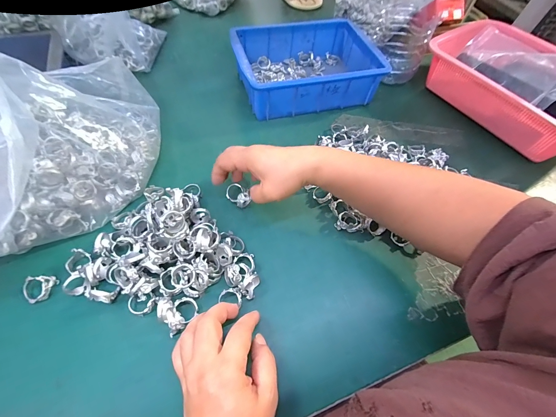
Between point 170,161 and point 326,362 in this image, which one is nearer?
point 326,362

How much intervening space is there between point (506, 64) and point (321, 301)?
48.8 centimetres

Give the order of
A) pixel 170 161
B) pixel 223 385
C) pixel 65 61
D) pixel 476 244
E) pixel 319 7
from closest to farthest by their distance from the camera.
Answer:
pixel 223 385 < pixel 476 244 < pixel 170 161 < pixel 65 61 < pixel 319 7

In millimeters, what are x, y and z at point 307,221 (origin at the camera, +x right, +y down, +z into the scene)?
(41, 18, 357)

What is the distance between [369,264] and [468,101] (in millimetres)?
367

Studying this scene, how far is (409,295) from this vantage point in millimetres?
314

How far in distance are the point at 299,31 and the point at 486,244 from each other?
1.555ft

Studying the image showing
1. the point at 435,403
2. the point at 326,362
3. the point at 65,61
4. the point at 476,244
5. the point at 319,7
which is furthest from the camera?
the point at 319,7

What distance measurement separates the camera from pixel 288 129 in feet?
1.466

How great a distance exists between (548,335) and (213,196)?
13.60 inches

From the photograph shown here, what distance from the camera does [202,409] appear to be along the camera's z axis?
20.3 centimetres

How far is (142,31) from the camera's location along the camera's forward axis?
19.91 inches

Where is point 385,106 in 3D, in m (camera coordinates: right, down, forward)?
(0.204, -0.195, 0.501)

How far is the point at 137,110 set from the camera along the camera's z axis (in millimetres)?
389

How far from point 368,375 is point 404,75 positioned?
0.521 m

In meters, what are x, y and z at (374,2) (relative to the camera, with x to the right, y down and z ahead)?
(0.189, -0.404, 0.515)

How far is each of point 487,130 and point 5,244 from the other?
708 mm

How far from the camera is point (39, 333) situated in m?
0.266

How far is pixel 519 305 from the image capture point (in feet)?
0.656

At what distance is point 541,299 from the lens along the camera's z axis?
0.185 meters

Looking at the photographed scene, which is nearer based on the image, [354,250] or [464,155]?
[354,250]

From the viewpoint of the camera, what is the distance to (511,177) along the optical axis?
1.397 ft
